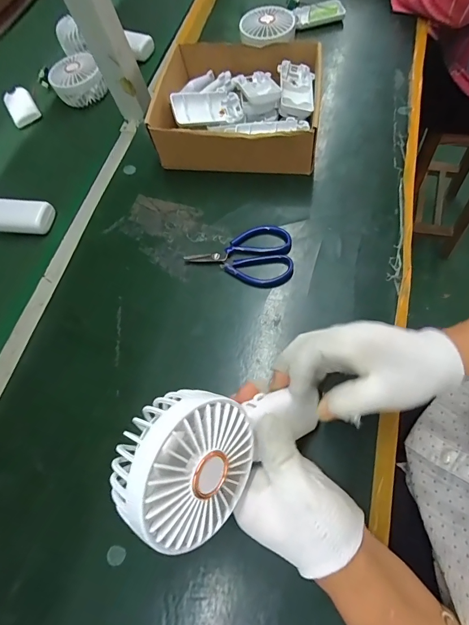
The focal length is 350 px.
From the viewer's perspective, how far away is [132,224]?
0.459 meters

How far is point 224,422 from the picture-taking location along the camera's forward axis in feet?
0.709

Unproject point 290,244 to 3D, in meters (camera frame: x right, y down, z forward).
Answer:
(0.069, -0.082, 0.413)

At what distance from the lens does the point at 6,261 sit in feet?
1.891

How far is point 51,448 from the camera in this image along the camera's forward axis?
360mm

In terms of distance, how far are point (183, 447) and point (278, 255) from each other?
258mm

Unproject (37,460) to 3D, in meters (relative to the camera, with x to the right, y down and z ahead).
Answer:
(-0.194, 0.146, 0.358)

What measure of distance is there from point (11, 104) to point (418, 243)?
108.8 centimetres

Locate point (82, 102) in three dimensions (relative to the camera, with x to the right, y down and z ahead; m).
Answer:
(-0.246, -0.345, 0.588)

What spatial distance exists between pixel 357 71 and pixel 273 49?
149 mm

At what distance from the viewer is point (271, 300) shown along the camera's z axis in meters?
0.391

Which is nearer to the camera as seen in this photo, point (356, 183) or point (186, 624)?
point (186, 624)

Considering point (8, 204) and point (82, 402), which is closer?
point (82, 402)

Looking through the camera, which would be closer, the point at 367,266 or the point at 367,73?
the point at 367,266

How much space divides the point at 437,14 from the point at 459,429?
638 mm

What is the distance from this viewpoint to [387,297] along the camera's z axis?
377 millimetres

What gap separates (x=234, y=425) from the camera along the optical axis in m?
0.224

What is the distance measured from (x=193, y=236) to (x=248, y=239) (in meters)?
0.071

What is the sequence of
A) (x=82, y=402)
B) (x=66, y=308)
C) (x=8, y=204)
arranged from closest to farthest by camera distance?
(x=82, y=402)
(x=66, y=308)
(x=8, y=204)

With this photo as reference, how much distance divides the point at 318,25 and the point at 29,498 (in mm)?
781

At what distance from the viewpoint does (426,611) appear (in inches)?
9.38

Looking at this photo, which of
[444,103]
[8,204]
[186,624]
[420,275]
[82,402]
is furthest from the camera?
[420,275]

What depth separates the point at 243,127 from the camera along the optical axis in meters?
0.454
